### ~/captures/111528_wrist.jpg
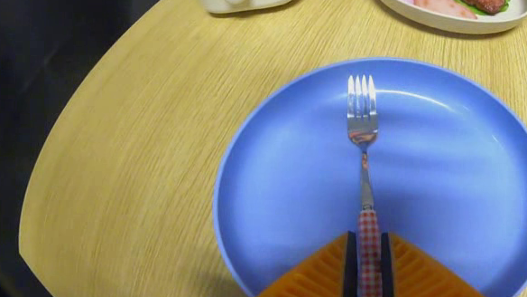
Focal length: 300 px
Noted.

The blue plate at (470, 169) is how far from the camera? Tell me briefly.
Roughly 6.2 inches.
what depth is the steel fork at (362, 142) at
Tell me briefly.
About 7.4 inches.
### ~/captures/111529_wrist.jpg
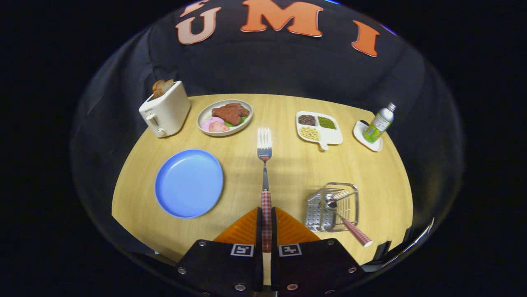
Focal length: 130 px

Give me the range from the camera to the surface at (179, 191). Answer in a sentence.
The surface at (179, 191) sits about 10.9 inches away.
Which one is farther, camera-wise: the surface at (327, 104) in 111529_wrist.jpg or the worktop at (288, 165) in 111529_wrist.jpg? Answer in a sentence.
The surface at (327, 104) in 111529_wrist.jpg is farther.
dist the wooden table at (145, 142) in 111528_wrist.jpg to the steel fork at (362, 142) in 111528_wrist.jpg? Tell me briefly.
7.5 inches or so.
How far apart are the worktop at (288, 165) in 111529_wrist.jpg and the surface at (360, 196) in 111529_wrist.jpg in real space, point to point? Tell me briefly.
Straight line: 9.1 inches.
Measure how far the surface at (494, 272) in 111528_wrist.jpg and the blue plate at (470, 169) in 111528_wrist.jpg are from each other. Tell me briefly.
Around 3.2 inches.
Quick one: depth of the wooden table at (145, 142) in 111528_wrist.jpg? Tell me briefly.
Somewhere near 10.2 inches.
